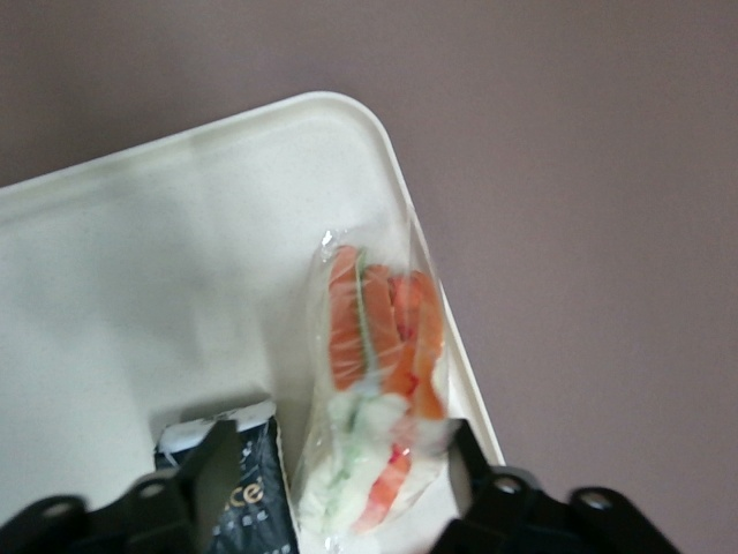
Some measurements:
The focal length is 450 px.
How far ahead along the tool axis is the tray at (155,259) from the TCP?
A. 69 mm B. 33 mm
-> A
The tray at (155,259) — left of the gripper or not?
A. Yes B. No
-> A
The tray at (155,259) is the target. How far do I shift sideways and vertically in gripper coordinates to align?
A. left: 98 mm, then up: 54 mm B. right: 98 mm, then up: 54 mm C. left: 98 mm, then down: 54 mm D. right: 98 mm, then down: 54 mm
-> A
